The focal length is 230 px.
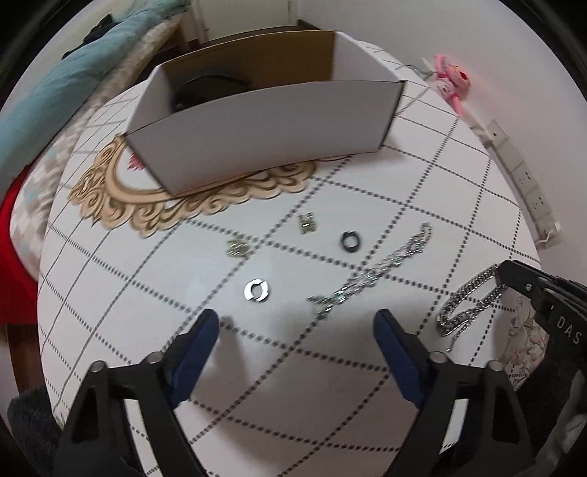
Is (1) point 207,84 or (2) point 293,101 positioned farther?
(1) point 207,84

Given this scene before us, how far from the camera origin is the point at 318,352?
121mm

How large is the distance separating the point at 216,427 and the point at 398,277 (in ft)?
0.502

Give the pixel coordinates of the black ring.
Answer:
(350, 242)

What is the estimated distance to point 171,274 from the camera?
0.449 ft

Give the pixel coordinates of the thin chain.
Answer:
(374, 273)

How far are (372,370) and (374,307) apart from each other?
39 millimetres

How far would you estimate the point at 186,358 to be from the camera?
0.071 m

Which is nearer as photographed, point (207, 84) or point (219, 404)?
point (219, 404)

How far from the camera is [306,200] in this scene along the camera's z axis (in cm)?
15.3

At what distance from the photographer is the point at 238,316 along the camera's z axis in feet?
0.420

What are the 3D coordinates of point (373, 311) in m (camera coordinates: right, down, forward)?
(0.047, 0.038, 0.128)

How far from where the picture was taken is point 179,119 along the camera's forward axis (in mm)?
97

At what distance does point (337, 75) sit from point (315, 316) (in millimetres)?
232

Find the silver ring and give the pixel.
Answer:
(256, 289)

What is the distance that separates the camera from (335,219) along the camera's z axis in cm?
14.8

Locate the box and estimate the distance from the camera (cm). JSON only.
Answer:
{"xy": [264, 120], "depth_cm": 11.8}

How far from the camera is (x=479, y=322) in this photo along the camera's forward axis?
0.120 meters

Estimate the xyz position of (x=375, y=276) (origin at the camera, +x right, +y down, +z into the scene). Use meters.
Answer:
(0.051, 0.017, 0.135)

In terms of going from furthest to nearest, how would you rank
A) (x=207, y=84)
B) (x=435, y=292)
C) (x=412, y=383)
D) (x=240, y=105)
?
(x=207, y=84)
(x=435, y=292)
(x=240, y=105)
(x=412, y=383)

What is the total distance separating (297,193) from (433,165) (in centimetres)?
12.9
